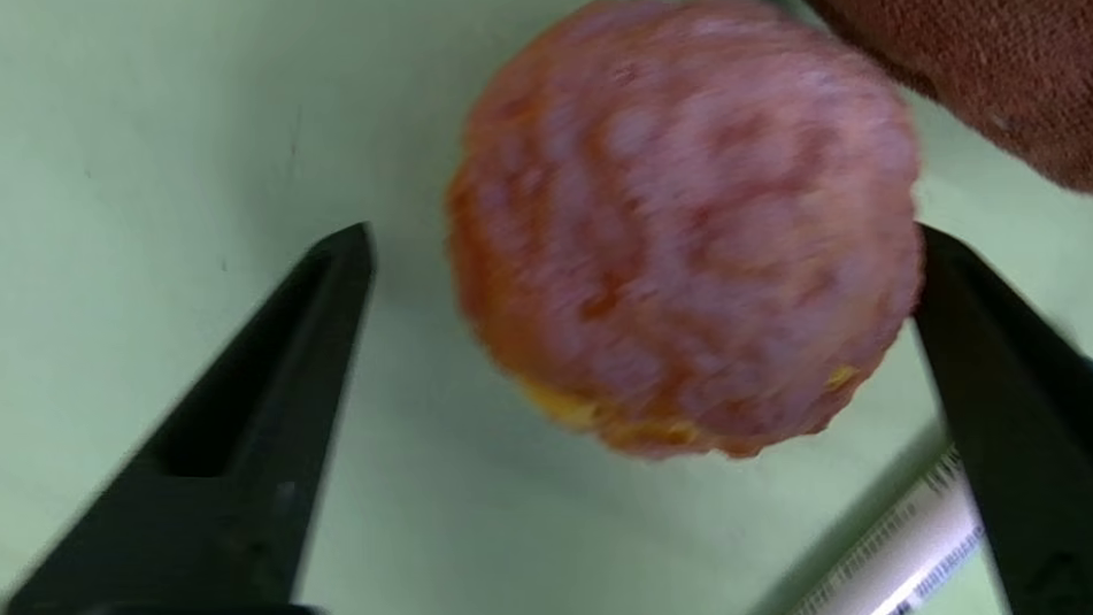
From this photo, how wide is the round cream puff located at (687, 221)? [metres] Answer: Best guess: 0.062 m.
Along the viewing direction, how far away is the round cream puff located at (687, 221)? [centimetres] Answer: It's about 8.9 cm away.
